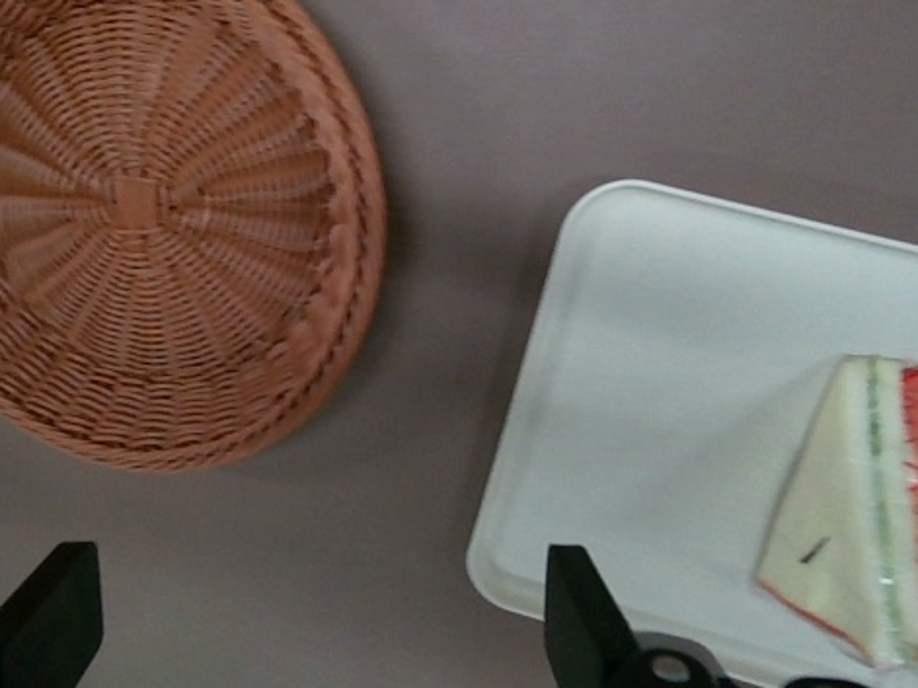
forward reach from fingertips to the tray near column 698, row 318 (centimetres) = 24
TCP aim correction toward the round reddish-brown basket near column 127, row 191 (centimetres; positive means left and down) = 13, -7
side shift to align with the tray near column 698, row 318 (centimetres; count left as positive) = -18
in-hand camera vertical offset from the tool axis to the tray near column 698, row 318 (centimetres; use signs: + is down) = -1
